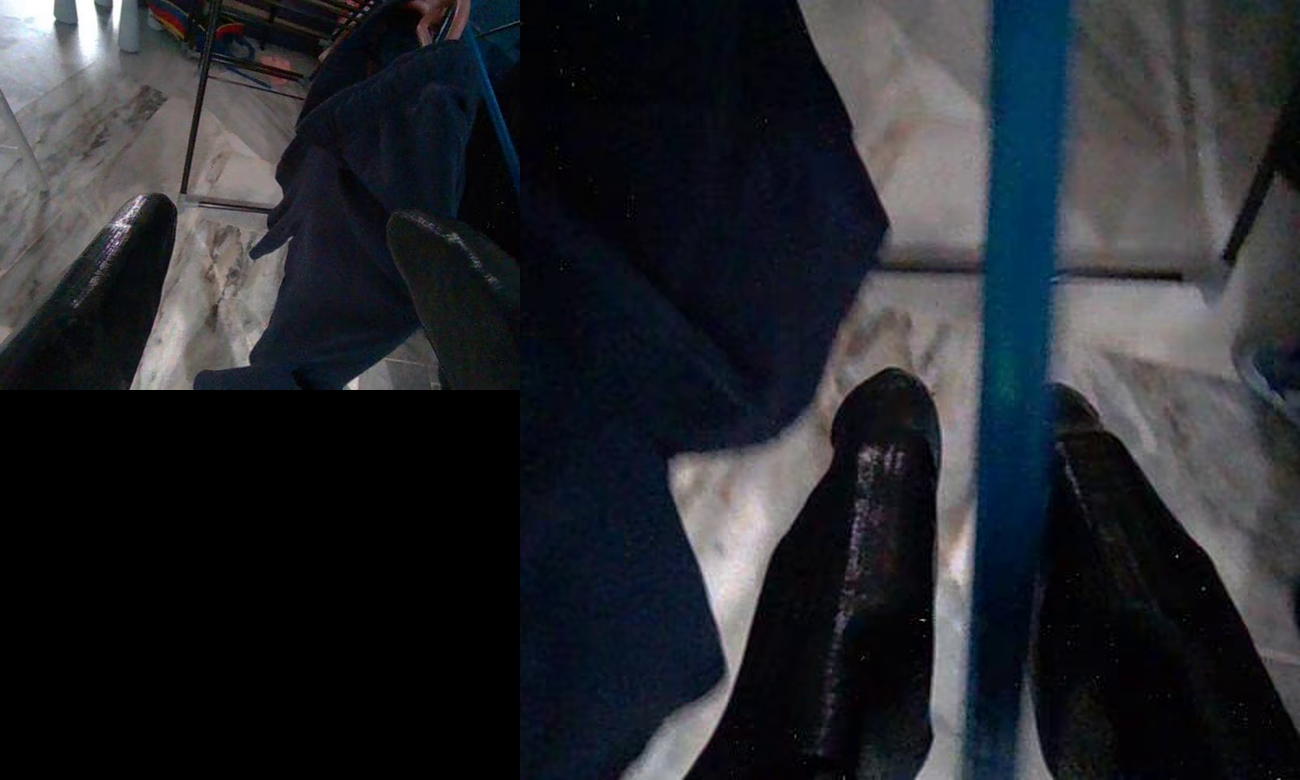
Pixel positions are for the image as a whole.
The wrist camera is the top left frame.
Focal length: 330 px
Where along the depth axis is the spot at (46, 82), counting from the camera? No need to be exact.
99 cm.
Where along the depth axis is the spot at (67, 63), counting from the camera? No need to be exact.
106 cm.
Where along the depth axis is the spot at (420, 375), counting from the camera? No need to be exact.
87 cm.
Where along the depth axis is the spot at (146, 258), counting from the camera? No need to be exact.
8 cm.
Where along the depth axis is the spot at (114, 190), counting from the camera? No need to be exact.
86 cm.
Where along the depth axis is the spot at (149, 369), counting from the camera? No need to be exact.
66 cm.
